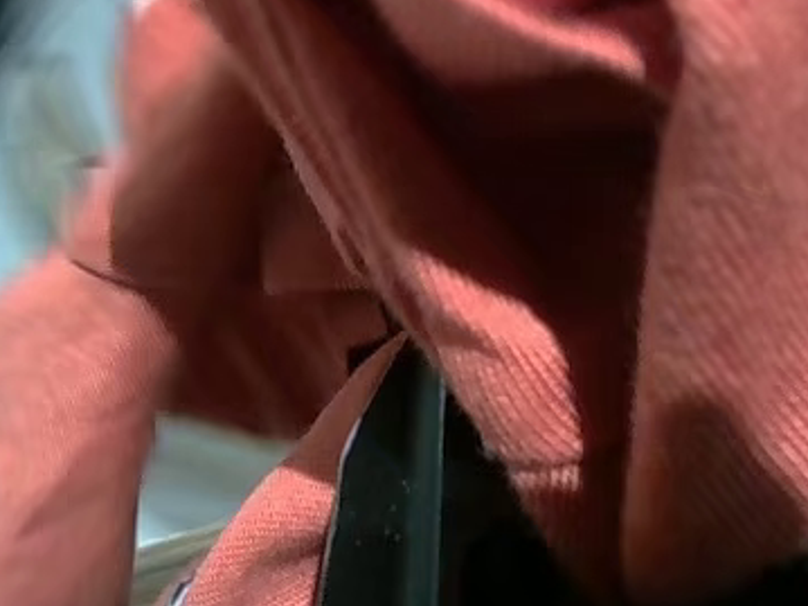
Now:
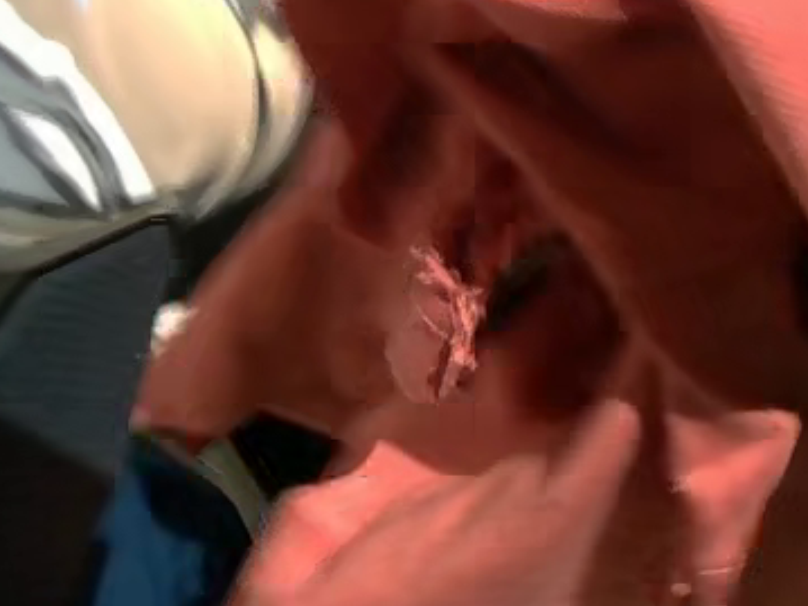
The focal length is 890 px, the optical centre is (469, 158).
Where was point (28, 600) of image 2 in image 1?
out of view
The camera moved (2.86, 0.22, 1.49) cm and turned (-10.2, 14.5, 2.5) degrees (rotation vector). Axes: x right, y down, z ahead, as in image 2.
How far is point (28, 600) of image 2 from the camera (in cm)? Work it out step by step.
In image 1: out of view, so can't triangulate
Estimated depth ≈ 7.6 cm
